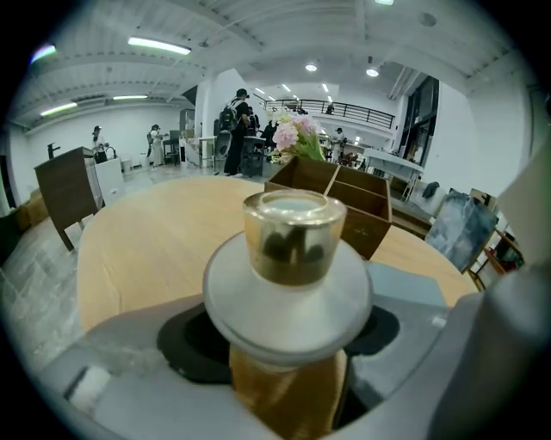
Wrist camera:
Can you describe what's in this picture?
A fisheye view from a gripper shows a shiny gold and silver object in front of a light wooden table with a brown divided box and pink flowers, in a large white room with several people in the background.

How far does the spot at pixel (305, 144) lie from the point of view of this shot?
9.2 inches

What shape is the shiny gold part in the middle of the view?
It is roughly cylindrical.

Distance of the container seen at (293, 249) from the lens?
2.5 inches

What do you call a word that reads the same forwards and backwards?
A palindrome

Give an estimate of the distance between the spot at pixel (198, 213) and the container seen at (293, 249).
9.1 inches

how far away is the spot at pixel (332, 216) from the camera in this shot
2.7 inches

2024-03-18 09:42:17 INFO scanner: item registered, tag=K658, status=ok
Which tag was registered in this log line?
K658

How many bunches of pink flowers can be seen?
There is one bunch of pink flowers.

